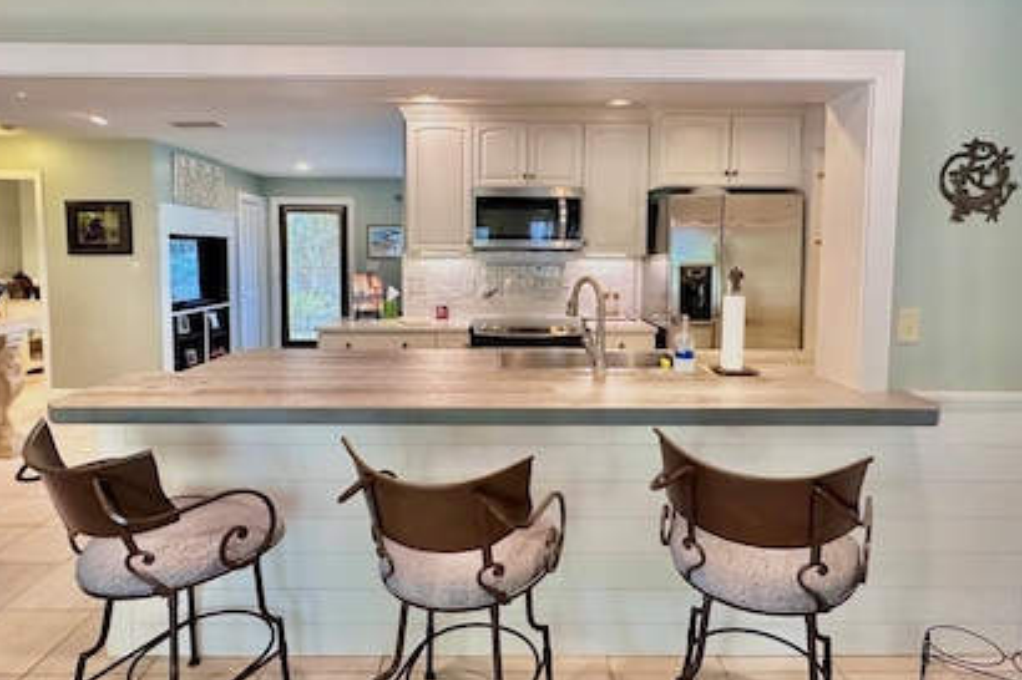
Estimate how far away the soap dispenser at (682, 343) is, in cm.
273.4
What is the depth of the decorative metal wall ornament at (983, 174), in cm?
227.5
